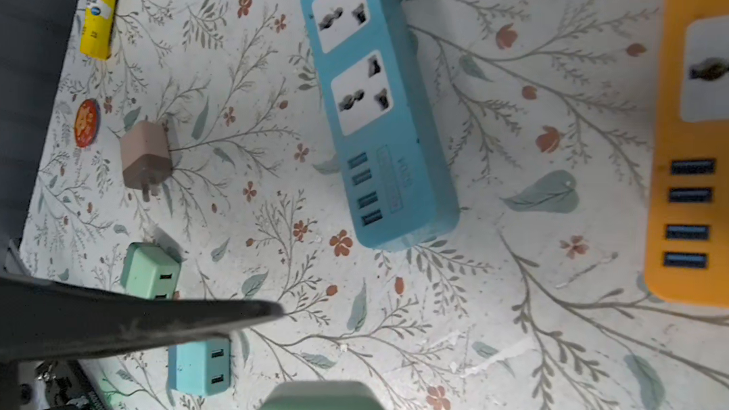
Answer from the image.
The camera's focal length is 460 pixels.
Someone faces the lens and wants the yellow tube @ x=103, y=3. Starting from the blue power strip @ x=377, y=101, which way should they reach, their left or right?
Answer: right
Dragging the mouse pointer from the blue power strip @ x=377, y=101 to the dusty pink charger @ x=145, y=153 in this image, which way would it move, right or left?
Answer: left
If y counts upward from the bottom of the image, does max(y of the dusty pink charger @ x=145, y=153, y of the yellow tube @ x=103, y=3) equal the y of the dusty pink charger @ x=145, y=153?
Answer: no
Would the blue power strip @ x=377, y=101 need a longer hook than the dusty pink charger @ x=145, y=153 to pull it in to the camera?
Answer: no
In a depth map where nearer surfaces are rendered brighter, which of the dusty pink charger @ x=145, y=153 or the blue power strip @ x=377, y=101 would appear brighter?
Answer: the blue power strip
